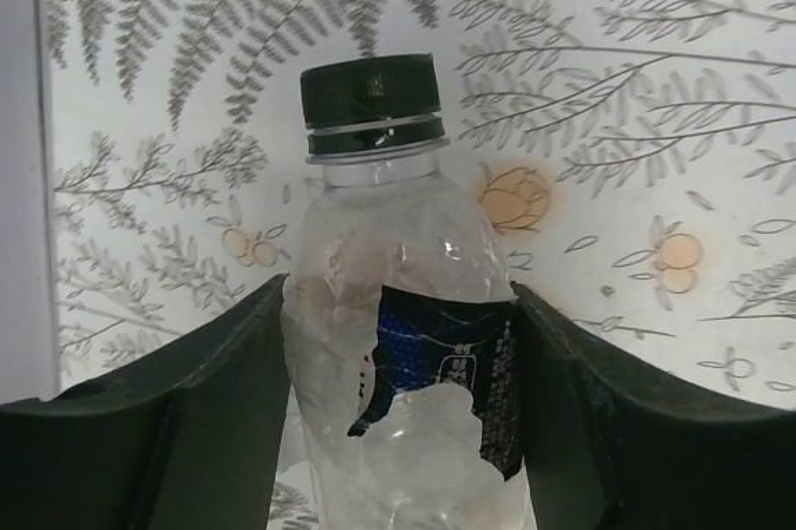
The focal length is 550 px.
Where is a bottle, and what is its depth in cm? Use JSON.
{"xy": [399, 299], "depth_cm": 10.9}
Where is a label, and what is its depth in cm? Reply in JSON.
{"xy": [433, 341], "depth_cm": 11.0}
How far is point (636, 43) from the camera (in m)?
0.129
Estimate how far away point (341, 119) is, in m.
0.110
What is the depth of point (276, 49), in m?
0.152
